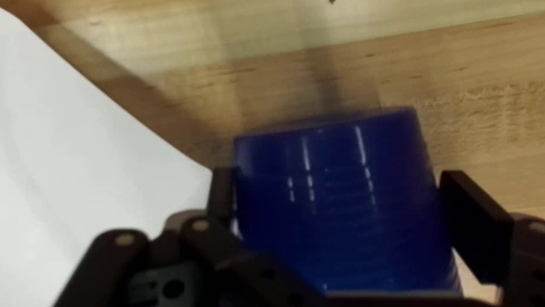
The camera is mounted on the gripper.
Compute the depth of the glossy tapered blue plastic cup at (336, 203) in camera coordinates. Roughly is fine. 0.14 m
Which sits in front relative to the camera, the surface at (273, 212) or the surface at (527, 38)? the surface at (273, 212)
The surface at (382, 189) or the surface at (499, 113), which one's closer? the surface at (382, 189)
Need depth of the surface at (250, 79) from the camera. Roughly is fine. 0.18 m
